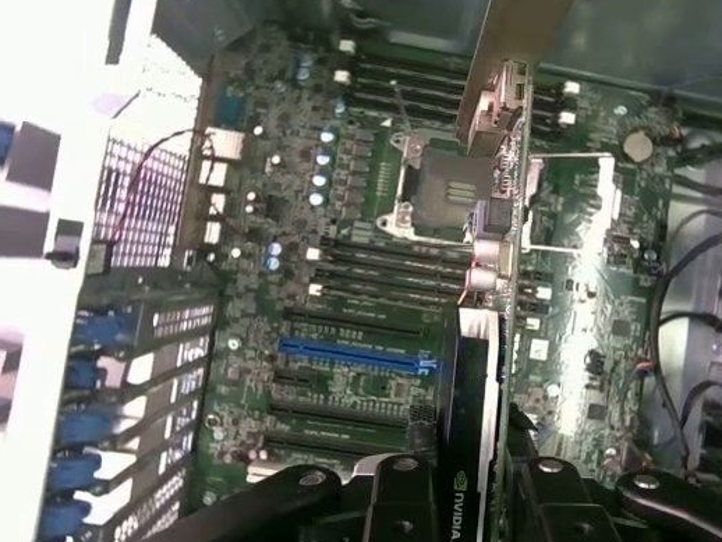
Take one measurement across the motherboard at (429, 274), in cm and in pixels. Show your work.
Physical span ~ 29.2 cm
Edge pixels: (212, 264), (653, 285)
Span in pixels = sqrt((653 - 212)**2 + (285 - 264)**2) = 441 px
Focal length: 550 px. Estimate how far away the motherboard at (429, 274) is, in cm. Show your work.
Distance = focal length * physical span / span in pixels = 550 * 29.2 / 441 = 36.4 cm
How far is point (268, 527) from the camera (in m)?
0.086
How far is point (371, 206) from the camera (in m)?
0.360
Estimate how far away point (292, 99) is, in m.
0.360
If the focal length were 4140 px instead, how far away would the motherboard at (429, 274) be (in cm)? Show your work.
Distance = focal length * physical span / span in pixels = 4140 * 29.2 / 441 = 274.1 cm
